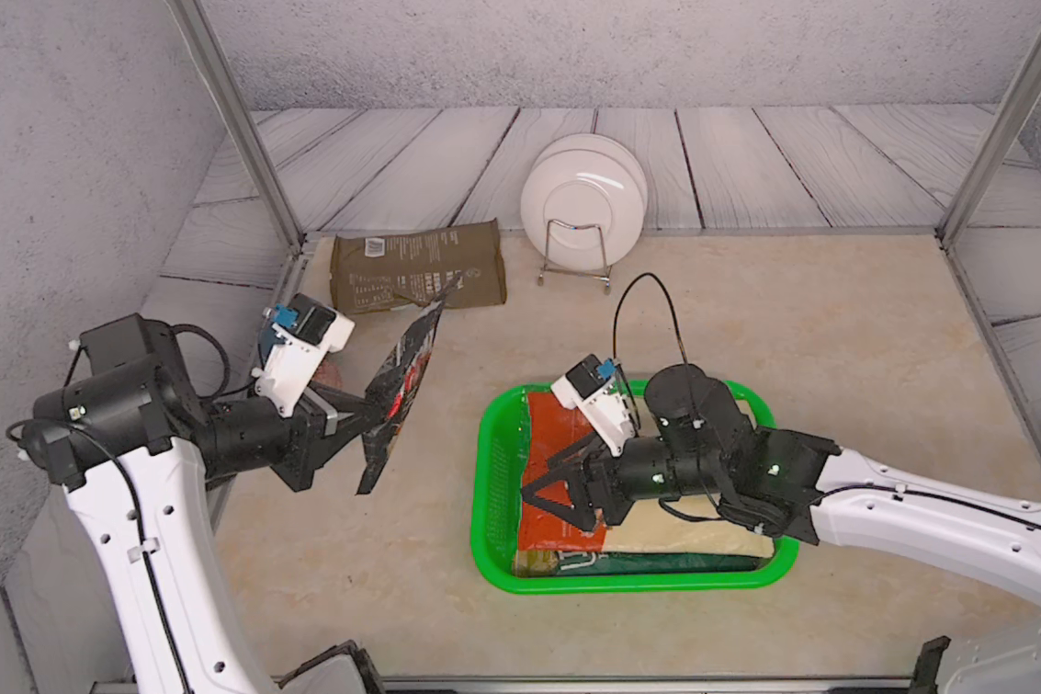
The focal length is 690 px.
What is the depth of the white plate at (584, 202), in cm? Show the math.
True size ≈ 21.9 cm
Edge pixels: (569, 269), (600, 134)
Apparent size = √((600 − 569)² + (269 − 134)²) = 139 px
Distance from the camera = focal length × true size / apparent size = 690 × 21.9 / 139 = 108.7 cm
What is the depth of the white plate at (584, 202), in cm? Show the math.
True size ≈ 20.5 cm
Edge pixels: (521, 187), (646, 216)
Apparent size = √((646 − 521)² + (216 − 187)²) = 128 px
Distance from the camera = focal length × true size / apparent size = 690 × 20.5 / 128 = 110.5 cm
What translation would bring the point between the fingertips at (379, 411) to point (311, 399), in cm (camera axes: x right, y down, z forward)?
-3.2, -2.5, -8.3
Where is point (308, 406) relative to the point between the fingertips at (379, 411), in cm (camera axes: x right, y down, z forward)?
-2.8, -2.1, -9.7
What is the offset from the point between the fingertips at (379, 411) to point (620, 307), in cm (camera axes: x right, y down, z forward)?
22.3, -9.7, -0.7
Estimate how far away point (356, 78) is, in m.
1.038
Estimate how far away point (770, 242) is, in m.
1.217
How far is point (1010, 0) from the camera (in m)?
0.954
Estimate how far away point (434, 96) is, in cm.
106.1
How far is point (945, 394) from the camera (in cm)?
103.4
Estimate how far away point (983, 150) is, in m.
1.124
